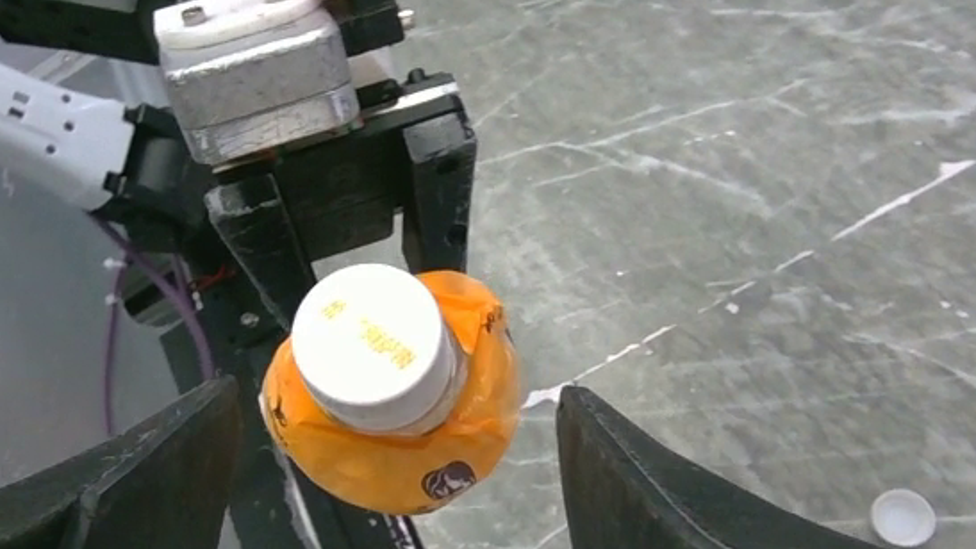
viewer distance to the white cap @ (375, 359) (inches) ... 6.0
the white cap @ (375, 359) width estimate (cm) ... 3.0
